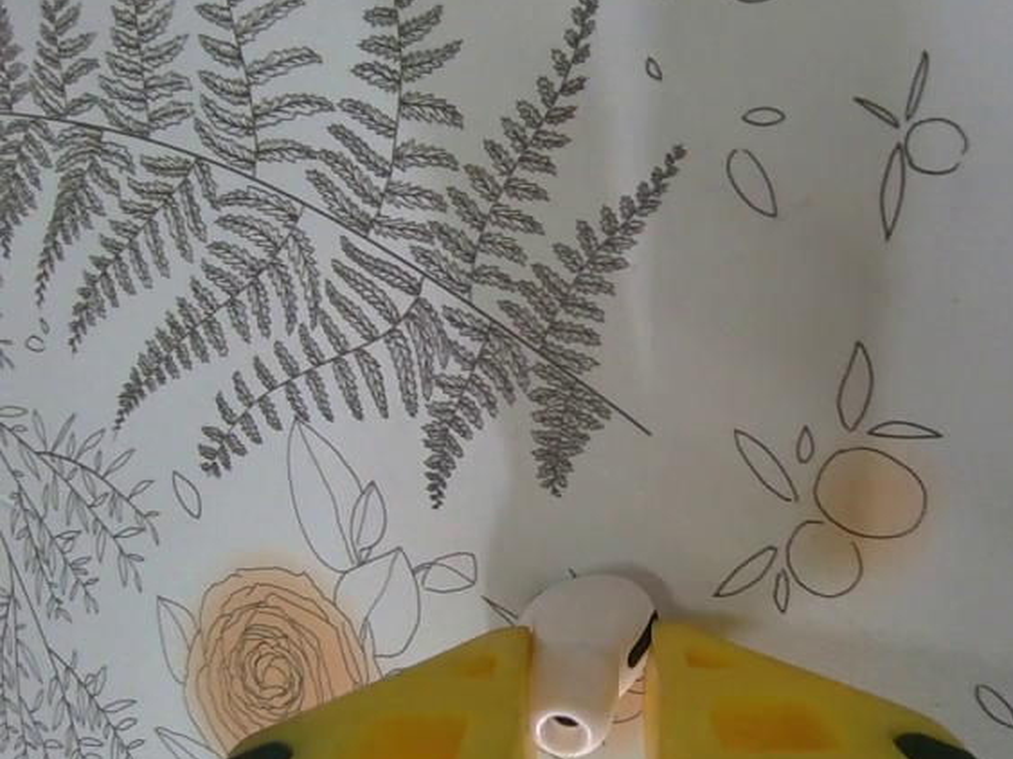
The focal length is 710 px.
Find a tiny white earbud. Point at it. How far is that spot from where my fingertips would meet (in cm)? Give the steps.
Where the fingertips would meet: pixel (589, 660), depth ≈ 9.3 cm
Tiny white earbud: pixel (589, 623), depth ≈ 9.2 cm
Ahead = object depth - fingertip depth = 9.2 - 9.3 = -0.1 cm
Right of the fingertips ≈ 0.0 cm
Down from the fingertips ≈ -0.5 cm
Total distance = sqrt(ahead^2 + right^2 + down^2) = sqrt((-0.1)^2 + 0.0^2 + (-0.5)^2) = 0.5 cm
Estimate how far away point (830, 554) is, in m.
0.087
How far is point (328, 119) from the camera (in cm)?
10.9
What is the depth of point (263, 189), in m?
0.114
